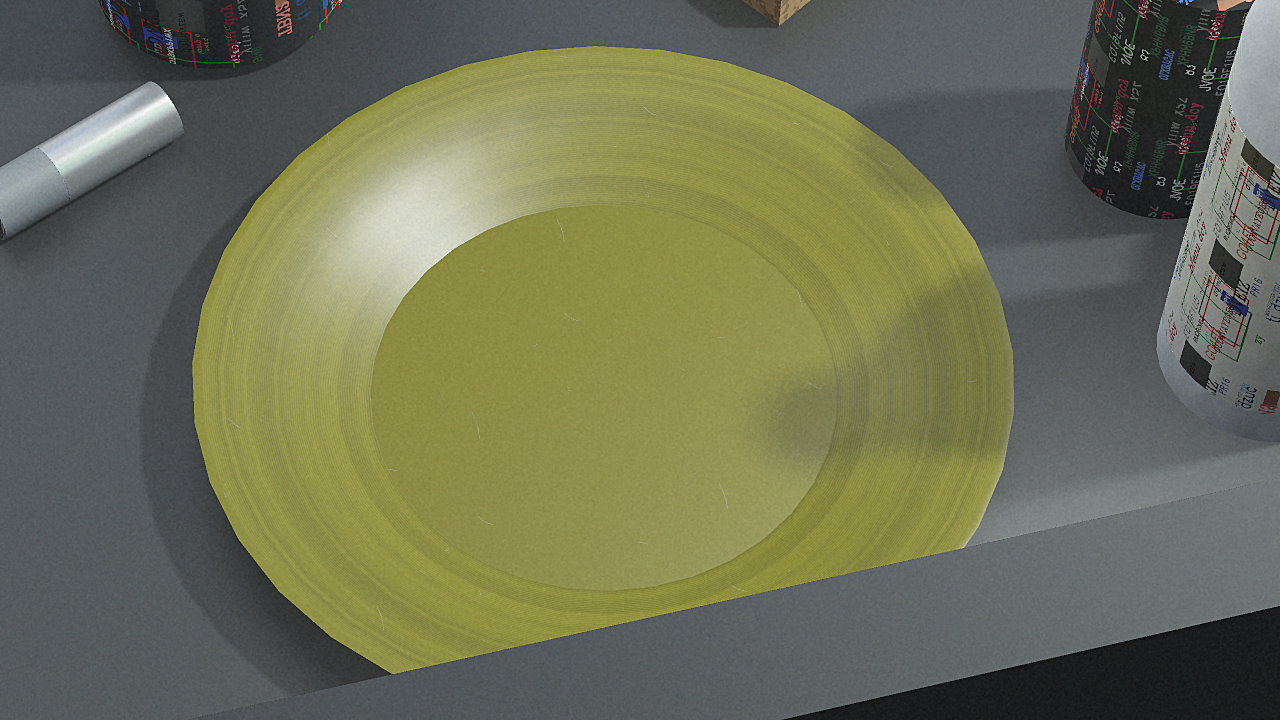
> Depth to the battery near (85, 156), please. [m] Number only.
0.967
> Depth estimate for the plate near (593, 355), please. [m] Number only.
0.944
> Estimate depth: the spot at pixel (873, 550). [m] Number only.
0.893
